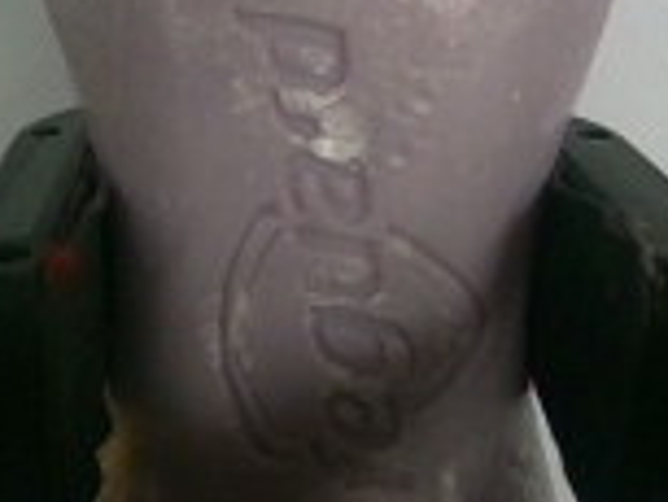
In camera coordinates, the spot at pixel (198, 220) has a depth of 8 centimeters.
From the viewpoint of this photo, the spot at pixel (54, 194) is 8 centimeters away.
The spot at pixel (54, 194) and the spot at pixel (24, 58) sit about 8 centimeters from each other.
The straight-line distance between the spot at pixel (595, 163) and the spot at pixel (203, 443) is 4 centimeters.
